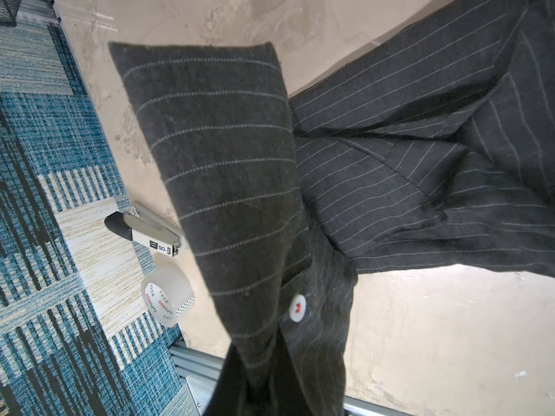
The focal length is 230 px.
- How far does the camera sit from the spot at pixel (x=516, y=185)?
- 17.1 centimeters
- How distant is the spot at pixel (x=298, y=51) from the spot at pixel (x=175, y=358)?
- 63.9 centimeters
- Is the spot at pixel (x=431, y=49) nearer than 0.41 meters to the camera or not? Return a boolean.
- True
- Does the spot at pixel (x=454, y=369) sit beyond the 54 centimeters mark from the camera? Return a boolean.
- False
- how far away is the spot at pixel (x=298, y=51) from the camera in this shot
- 22.4 centimeters
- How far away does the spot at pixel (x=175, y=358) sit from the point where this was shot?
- 54.9 centimeters
